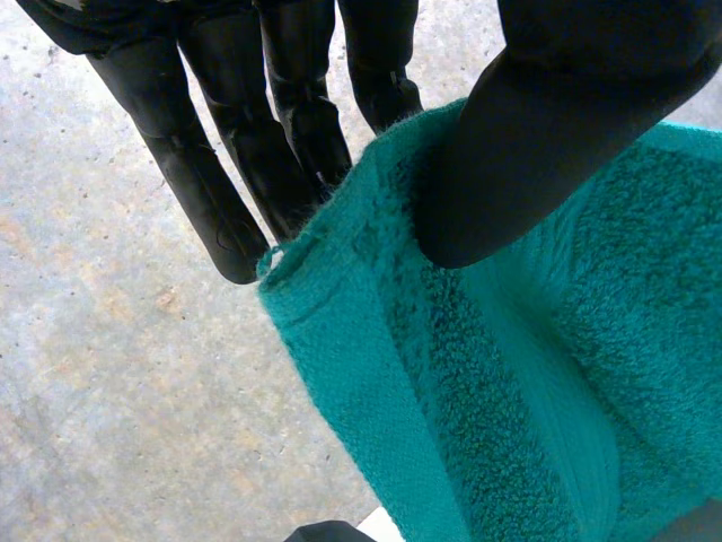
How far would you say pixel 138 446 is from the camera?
56.5 cm

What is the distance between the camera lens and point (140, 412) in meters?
0.570

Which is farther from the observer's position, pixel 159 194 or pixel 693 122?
pixel 693 122

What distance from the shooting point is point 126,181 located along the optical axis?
0.600 m

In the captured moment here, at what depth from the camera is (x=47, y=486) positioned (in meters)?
0.538

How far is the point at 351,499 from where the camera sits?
61.6 centimetres

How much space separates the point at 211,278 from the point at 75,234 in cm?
18.3

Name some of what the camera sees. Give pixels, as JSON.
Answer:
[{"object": "green towel", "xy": [509, 394]}]

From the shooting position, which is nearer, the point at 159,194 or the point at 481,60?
the point at 159,194

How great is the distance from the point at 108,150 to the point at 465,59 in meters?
0.572

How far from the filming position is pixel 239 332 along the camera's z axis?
23.99 inches

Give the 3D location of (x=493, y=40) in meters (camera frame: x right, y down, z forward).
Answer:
(0.227, -0.406, 0.759)

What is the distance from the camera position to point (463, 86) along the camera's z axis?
28.94 inches

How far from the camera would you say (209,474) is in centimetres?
57.9

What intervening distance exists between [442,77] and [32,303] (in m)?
0.682

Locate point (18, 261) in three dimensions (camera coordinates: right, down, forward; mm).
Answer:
(-438, -17, 560)

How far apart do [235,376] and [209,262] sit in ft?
0.526

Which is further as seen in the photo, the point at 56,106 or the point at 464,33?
the point at 464,33
